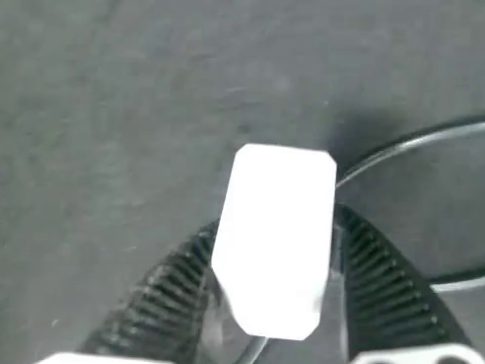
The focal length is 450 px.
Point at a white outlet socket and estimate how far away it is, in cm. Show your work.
Position in the image: (274, 190)
Opposite edges: (217, 234), (331, 249)
Span in pixels = sqrt((331 - 217)**2 + (249 - 234)**2) = 115 px
Real span ~ 2.8 cm
Depth = focal length * real span / span in pixels = 450 * 2.8 / 115 = 11.0 cm
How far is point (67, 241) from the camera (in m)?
0.161
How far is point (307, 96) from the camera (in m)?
0.123
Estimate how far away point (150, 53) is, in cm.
12.2
